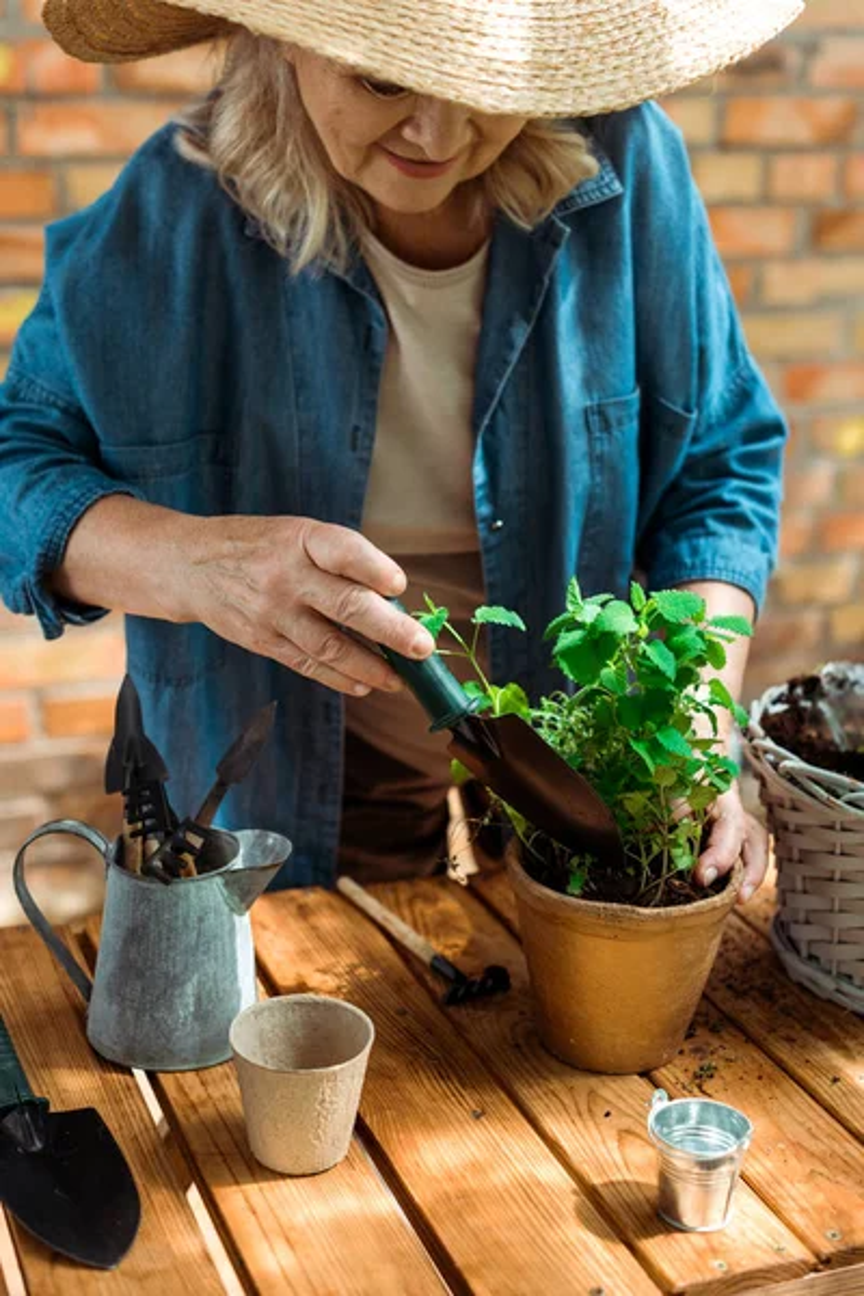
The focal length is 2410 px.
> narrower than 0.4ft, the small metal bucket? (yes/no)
yes
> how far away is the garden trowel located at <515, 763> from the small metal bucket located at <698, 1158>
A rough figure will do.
around 1ft
